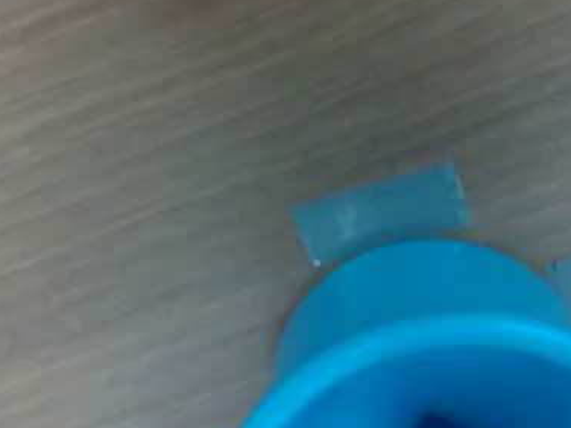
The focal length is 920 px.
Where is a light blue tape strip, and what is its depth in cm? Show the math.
Position in the image: (421, 204)
Opposite edges: (300, 236), (463, 193)
Size in the image = sqrt((463 - 300)^2 + (236 - 193)^2) = 169 px
True size ≈ 4.4 cm
Distance = focal length * true size / size in the image = 920 * 4.4 / 169 = 24.0 cm
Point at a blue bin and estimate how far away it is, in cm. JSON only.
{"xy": [442, 328], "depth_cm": 17.4}
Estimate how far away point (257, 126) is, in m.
0.235
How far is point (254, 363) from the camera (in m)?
0.255
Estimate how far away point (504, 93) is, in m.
0.232
